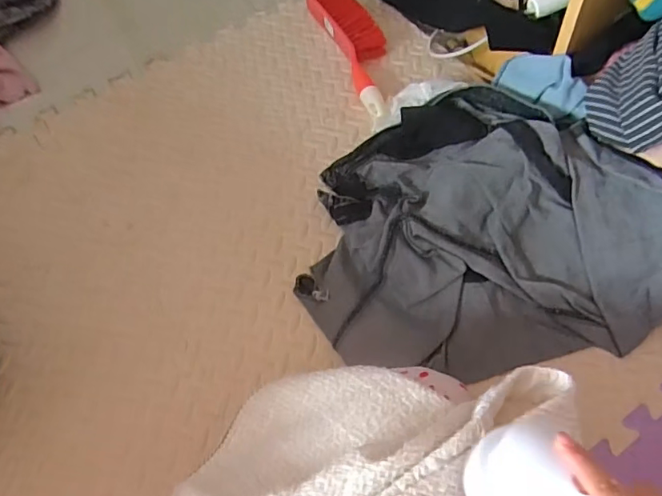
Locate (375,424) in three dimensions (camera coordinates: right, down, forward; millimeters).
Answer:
(37, 147, 442)

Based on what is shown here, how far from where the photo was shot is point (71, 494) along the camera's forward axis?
590mm

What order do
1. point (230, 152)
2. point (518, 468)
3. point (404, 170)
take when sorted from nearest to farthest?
point (518, 468)
point (404, 170)
point (230, 152)

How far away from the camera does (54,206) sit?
0.81m

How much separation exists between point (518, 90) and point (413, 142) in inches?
6.39

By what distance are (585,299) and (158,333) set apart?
0.52 meters

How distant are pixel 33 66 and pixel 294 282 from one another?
0.66 m

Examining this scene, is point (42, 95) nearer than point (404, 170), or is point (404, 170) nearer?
point (404, 170)

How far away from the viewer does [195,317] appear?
68.8 centimetres

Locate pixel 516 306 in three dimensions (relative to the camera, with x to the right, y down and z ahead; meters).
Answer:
(0.225, 0.071, 0.641)

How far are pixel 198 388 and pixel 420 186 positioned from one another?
379 millimetres

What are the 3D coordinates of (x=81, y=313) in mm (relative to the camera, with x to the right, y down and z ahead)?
(-315, 84, 710)

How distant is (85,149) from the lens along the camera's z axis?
0.87 meters

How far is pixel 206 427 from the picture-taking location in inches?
24.38

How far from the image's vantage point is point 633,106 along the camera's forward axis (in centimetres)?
61.1

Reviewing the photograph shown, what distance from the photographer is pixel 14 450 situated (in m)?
0.62

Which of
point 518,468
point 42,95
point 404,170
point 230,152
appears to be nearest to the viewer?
point 518,468

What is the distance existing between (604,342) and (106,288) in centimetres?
62.7

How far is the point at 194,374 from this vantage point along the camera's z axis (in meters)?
0.65

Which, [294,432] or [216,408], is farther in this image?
[216,408]

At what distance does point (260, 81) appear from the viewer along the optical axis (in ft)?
3.01

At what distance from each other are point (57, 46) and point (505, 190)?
843mm

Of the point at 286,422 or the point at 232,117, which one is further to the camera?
the point at 232,117
